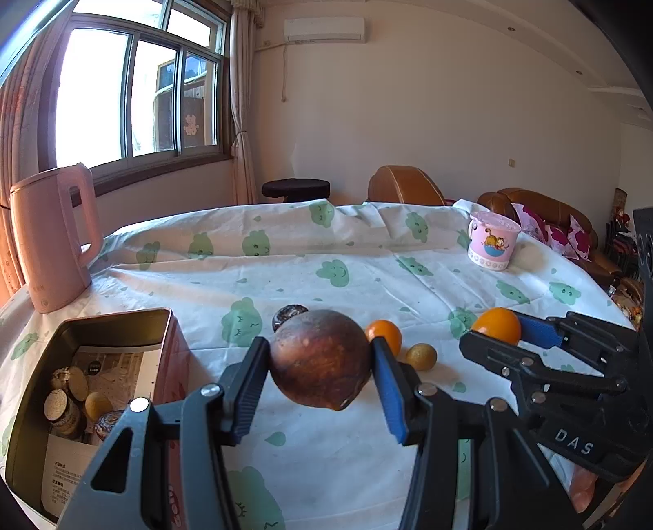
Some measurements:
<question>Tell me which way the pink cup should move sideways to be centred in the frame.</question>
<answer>left</answer>
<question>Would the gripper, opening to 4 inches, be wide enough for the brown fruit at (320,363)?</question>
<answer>yes</answer>
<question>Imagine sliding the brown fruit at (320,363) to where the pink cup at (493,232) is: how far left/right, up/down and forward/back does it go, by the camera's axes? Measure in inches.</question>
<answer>right 11.4 inches, up 4.4 inches and forward 9.6 inches</answer>
